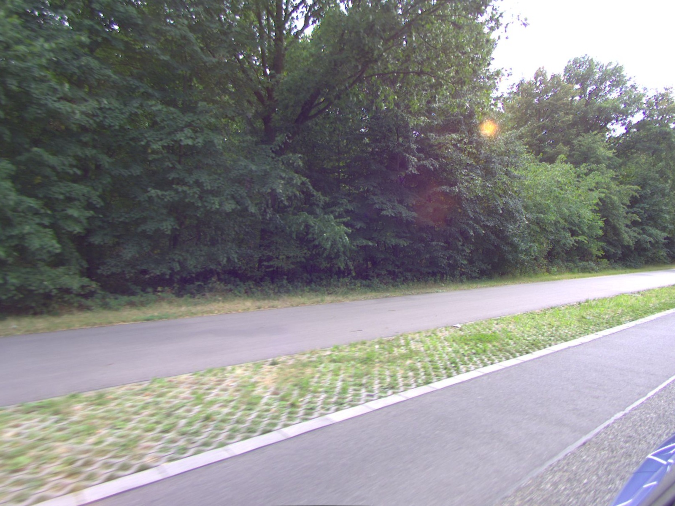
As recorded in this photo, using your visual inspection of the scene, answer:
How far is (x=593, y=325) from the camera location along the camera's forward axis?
8.61 meters

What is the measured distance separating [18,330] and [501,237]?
60.4 ft

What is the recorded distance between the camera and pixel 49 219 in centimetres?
847

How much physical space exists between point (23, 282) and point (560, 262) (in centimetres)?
2595

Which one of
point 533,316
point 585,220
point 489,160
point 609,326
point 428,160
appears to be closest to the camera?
point 609,326

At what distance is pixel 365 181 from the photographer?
1548 centimetres

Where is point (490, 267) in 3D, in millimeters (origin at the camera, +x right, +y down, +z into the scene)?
(7005, 641, 19536)

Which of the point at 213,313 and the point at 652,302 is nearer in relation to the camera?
the point at 213,313

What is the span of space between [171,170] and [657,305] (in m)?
13.2

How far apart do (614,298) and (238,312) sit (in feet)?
35.9

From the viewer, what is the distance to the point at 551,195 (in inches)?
871

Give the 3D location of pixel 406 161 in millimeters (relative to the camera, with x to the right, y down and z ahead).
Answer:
(2449, -3155, 15021)

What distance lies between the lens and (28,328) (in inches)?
274

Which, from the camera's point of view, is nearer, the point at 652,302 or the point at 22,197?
the point at 22,197

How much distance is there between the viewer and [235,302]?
1025cm

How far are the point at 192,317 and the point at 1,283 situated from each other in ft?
11.5

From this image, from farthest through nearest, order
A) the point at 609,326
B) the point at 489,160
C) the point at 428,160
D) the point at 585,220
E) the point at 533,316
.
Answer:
the point at 585,220 → the point at 489,160 → the point at 428,160 → the point at 533,316 → the point at 609,326

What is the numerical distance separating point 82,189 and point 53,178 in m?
1.04

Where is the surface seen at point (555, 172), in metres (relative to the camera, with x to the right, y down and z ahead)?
(10.61, -3.78, 20.70)

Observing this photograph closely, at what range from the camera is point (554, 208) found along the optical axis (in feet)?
69.2

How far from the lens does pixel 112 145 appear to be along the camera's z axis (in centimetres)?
1112

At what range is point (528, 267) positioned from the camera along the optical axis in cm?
2243
